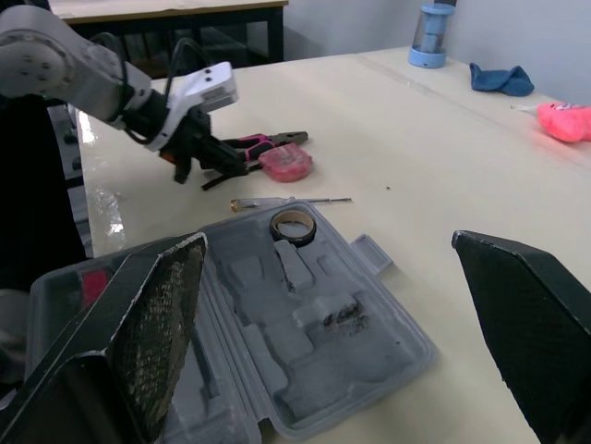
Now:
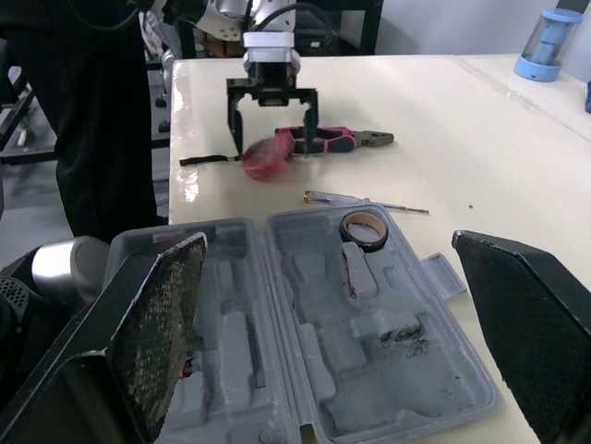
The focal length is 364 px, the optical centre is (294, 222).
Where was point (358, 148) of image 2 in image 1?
[276, 151]
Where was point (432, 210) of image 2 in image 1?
[354, 197]
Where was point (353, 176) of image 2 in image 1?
[276, 178]
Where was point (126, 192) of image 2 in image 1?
[47, 237]
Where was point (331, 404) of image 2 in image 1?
[286, 395]
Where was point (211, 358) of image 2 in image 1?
hidden
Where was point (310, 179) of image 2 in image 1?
[234, 188]
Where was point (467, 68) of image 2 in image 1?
[367, 64]
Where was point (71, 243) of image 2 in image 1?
out of view
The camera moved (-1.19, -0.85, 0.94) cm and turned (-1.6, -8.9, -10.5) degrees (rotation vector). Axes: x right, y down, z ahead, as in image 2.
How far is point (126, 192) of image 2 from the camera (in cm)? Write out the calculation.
Match in image 1: (47, 237)
Lens distortion: small
With the camera's turn undone = (47, 237) rotated by (1.6, 8.9, 10.5) degrees = (124, 189)
Shift in y = 189 - 192 = -3 px, too small to triangulate
Depth ≈ 86.4 cm
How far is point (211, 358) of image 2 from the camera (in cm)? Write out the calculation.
Match in image 1: hidden, so can't triangulate
Depth ≈ 23.8 cm
